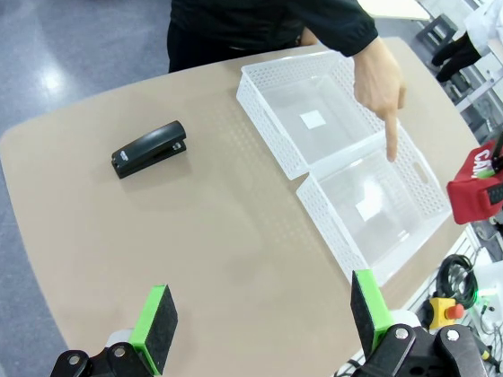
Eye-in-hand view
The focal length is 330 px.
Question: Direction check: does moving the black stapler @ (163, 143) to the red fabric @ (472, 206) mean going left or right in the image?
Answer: right

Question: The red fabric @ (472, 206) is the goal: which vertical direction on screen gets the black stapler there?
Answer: down

